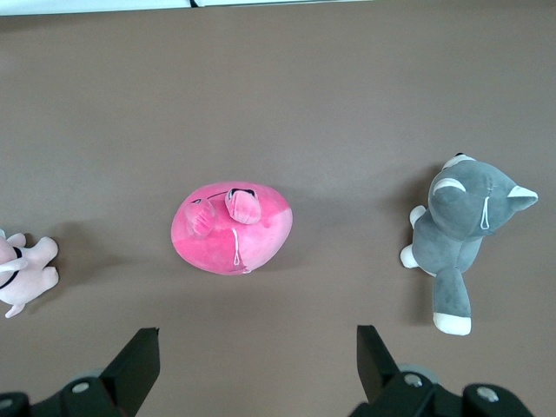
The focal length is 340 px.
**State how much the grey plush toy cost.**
The photo doesn't show what it cost, so I can't tell.

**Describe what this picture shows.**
Three plush toys, a round bright pink one, a grey and white animal and a partly visible pale pink one, lie on a plain brownish-grey surface, with dark gripper fingers at the bottom edge.

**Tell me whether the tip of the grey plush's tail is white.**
Yes, it's white.

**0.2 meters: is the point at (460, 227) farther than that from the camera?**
yes

